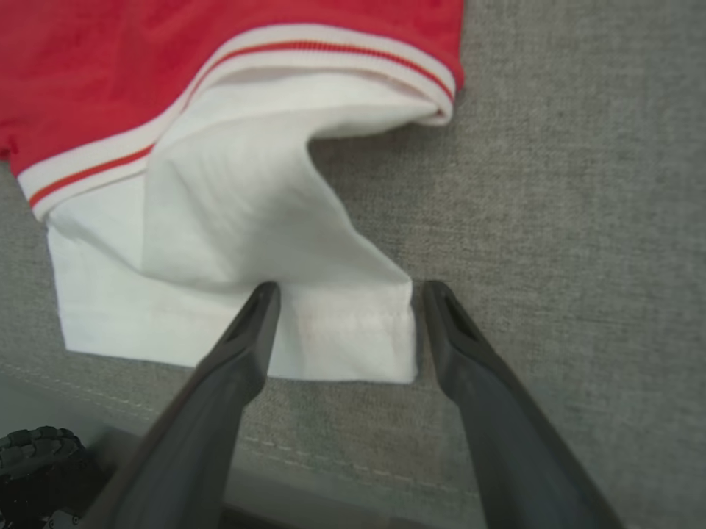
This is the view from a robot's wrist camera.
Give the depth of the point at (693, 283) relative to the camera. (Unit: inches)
The depth at the point at (693, 283) is 3.3 inches.

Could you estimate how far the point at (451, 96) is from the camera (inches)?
The range from the camera to the point at (451, 96) is 3.6 inches.

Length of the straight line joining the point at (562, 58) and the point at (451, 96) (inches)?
The distance separating the point at (562, 58) and the point at (451, 96) is roughly 1.3 inches.

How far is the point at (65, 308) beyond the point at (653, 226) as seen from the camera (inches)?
The extra depth of the point at (65, 308) over the point at (653, 226) is 1.4 inches.

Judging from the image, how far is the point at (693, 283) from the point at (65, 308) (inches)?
The distance of the point at (693, 283) from the point at (65, 308) is about 7.3 inches.

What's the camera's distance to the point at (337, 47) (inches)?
From the viewpoint of this photo, the point at (337, 47) is 3.4 inches away.

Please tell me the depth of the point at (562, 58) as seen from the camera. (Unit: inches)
The depth at the point at (562, 58) is 3.7 inches.

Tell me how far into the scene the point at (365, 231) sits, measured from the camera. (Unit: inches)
The point at (365, 231) lies at roughly 4.1 inches from the camera.

